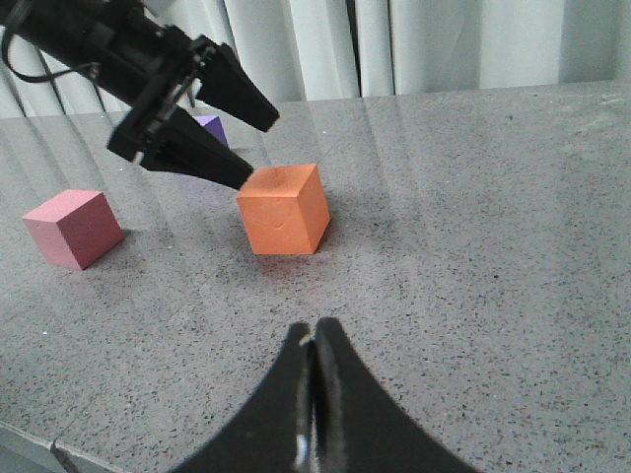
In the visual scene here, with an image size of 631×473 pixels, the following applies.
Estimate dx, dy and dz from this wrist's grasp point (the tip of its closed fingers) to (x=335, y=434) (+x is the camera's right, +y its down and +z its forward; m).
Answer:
(0.000, -0.002, -0.045)

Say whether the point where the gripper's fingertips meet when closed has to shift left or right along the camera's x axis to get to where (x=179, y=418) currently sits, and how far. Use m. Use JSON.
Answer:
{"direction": "left", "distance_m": 0.087}

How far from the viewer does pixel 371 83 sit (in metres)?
0.751

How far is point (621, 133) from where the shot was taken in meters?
0.493

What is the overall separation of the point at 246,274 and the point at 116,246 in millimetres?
179

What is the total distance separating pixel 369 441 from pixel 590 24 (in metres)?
0.698

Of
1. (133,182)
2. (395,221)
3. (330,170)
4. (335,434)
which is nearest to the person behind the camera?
(335,434)

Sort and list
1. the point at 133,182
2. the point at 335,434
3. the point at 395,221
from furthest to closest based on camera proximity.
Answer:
the point at 133,182 > the point at 395,221 > the point at 335,434

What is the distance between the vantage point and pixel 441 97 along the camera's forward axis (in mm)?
697

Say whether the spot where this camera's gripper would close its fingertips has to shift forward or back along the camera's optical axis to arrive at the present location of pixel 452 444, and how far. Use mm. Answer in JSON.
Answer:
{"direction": "forward", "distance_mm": 139}

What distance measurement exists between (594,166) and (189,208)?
41.9 cm

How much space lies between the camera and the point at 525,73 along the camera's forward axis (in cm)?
67.0

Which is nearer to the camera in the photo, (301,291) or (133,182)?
(301,291)

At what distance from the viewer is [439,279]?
36.6 centimetres

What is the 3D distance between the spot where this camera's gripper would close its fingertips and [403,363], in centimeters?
20.6

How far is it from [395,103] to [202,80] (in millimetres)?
381

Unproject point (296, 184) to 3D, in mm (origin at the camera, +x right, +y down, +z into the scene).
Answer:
(-14, -35, 417)

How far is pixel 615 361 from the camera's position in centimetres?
27.6

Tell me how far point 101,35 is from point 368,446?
1.142 feet

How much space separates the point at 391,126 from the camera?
0.644m

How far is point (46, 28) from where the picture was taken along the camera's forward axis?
1.080 ft

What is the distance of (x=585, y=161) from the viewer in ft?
1.523

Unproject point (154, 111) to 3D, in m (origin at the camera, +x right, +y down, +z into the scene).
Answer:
(-0.108, -0.078, 0.335)

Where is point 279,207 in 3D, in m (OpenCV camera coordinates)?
(-0.028, -0.015, 0.411)

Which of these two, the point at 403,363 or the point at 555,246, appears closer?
the point at 403,363

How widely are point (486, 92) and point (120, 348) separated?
0.561 metres

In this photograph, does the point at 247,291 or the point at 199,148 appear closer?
the point at 199,148
